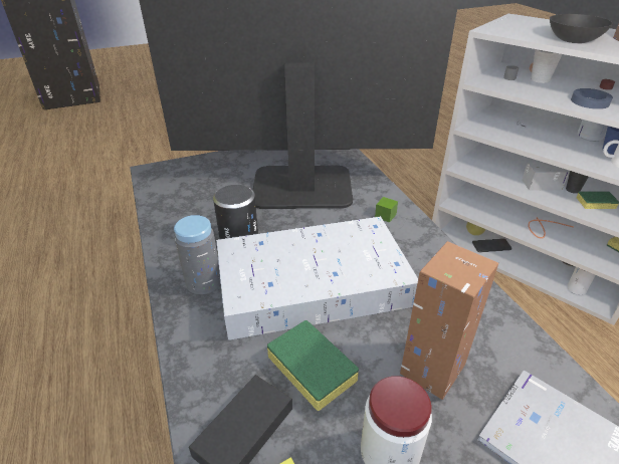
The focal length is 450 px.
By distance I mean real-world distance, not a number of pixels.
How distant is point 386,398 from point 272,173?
67.6cm

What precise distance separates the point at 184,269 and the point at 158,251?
0.492 ft

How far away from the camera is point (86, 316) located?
64.87 inches

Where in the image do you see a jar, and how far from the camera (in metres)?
(395, 425), 0.465 metres

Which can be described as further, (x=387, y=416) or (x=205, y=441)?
(x=205, y=441)

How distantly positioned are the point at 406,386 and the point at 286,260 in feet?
1.025

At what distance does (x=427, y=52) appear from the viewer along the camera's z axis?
845 mm

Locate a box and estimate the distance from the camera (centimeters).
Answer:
(312,276), 71.9 centimeters

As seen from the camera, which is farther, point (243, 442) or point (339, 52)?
point (339, 52)

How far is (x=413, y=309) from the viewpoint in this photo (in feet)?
1.834

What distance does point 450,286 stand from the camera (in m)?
0.502

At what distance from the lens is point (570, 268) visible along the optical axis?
1.813m

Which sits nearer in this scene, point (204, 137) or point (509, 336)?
point (509, 336)

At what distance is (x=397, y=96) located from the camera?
0.897 meters

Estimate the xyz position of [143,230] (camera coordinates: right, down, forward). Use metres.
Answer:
(-0.333, -0.003, 0.907)

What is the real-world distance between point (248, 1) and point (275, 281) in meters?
0.490

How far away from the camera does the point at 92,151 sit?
8.743 ft

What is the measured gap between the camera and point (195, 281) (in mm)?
740

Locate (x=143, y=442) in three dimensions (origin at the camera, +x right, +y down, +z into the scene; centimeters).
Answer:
(-46.9, 59.4, 127.8)

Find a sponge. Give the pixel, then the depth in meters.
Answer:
(313, 364), 0.621 meters
